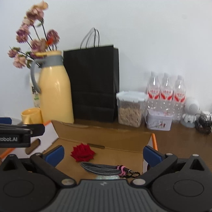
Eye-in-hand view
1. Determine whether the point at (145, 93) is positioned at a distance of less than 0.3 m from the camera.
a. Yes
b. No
b
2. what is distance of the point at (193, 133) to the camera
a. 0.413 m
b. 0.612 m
a
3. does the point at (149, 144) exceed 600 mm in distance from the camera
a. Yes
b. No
b
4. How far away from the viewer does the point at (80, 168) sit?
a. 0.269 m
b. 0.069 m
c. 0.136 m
a
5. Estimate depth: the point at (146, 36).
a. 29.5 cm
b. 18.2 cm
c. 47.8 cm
c
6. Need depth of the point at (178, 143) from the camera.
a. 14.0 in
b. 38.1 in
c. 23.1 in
a
